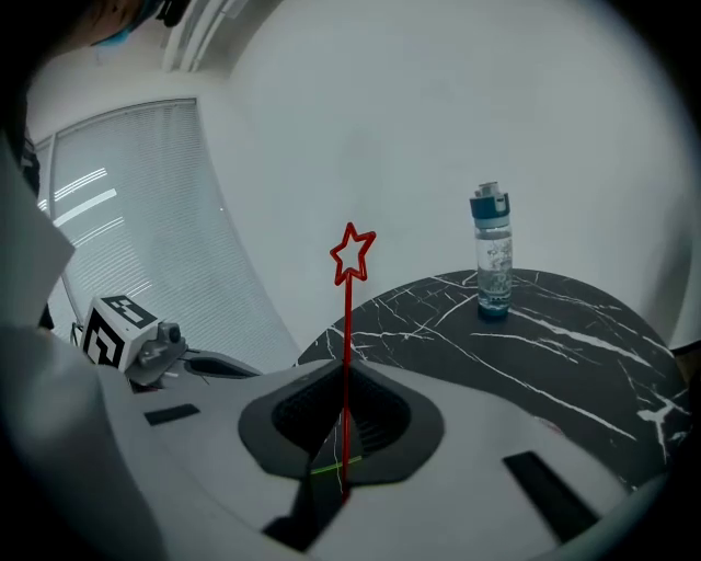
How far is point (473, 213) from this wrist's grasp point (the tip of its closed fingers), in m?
0.317

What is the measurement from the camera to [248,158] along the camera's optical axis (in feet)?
2.367

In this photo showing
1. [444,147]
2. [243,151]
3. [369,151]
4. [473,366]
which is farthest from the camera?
[243,151]

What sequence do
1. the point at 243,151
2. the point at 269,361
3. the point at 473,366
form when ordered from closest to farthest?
the point at 473,366, the point at 243,151, the point at 269,361

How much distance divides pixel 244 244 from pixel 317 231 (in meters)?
0.607

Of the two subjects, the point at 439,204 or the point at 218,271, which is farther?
the point at 218,271

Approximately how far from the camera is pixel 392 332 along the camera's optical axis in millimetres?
364

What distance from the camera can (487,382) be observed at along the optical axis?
177 millimetres

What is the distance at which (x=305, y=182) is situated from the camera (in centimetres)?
67.5

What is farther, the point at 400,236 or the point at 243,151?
the point at 243,151

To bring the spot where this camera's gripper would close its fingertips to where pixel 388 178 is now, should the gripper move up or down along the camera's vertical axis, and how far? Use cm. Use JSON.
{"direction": "up", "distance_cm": 42.6}

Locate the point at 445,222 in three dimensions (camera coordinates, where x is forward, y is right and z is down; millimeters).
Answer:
(537, 347, -201)

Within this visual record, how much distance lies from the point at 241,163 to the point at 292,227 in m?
0.539

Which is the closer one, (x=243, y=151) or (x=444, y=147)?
(x=444, y=147)

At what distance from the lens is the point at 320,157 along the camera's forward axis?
0.606 meters

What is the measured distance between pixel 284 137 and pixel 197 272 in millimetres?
842

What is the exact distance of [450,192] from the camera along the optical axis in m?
0.484

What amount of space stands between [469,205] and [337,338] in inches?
23.73

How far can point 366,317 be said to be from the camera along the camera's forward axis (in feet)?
1.507

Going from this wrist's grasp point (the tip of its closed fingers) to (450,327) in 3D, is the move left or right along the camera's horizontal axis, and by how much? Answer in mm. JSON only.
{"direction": "right", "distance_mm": 220}

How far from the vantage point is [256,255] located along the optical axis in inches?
38.87

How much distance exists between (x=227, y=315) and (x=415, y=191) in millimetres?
1149

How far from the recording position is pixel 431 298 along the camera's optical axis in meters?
0.425

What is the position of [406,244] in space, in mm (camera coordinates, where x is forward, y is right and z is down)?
(628, 226, -132)

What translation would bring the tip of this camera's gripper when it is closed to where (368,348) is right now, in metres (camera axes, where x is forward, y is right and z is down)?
(0.236, 0.048, 0.102)

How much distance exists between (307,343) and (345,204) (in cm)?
99.0

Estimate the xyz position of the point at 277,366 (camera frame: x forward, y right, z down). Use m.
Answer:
(1.046, -0.516, 0.634)
